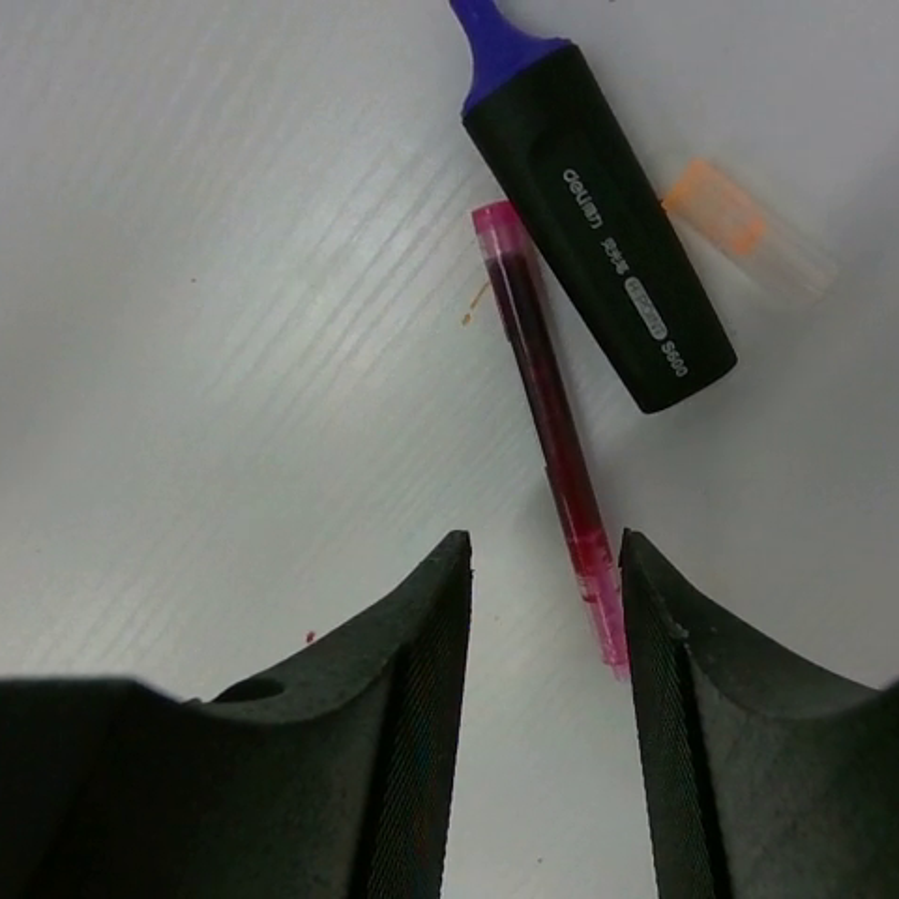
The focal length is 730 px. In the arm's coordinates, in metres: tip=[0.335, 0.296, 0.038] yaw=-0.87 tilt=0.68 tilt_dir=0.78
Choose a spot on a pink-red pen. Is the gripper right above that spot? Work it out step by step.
Pink-red pen: pixel (508, 251)
Where the gripper would land: (551, 515)
Offset right in the image ≈ -0.009 m
Offset up in the image ≈ 0.061 m
Image right, in the arm's axes = (cos(yaw), sin(yaw)) = (cos(-0.87), sin(-0.87)) = (0.645, -0.764)
Image up, in the arm's axes = (-sin(yaw), cos(yaw)) = (0.764, 0.645)
Move = offset right × image right + offset up × image up = -0.009 × (0.645, -0.764) + 0.061 × (0.764, 0.645) = (0.041, 0.046) m
New position = tip + move = (0.335, 0.296) + (0.041, 0.046) = (0.376, 0.342) m
Length of the move = √(0.041² + 0.046²) = 0.062 m
Lined up (within 0.02 m)? 0.062 ≥ 0.02, so no
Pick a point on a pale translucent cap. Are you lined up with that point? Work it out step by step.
Pale translucent cap: pixel (778, 257)
Where the gripper would land: (551, 515)
Offset right in the image ≈ 0.050 m
Offset up in the image ≈ 0.060 m
Image right, in the arm's axes = (cos(yaw), sin(yaw)) = (cos(-0.87), sin(-0.87)) = (0.645, -0.764)
Image up, in the arm's axes = (-sin(yaw), cos(yaw)) = (0.764, 0.645)
Move = offset right × image right + offset up × image up = 0.050 × (0.645, -0.764) + 0.060 × (0.764, 0.645) = (0.078, 0.000) m
New position = tip + move = (0.335, 0.296) + (0.078, 0.000) = (0.413, 0.296) m
Length of the move = √(0.078² + 0.000²) = 0.078 m
Lined up (within 0.02 m)? 0.078 ≥ 0.02, so no
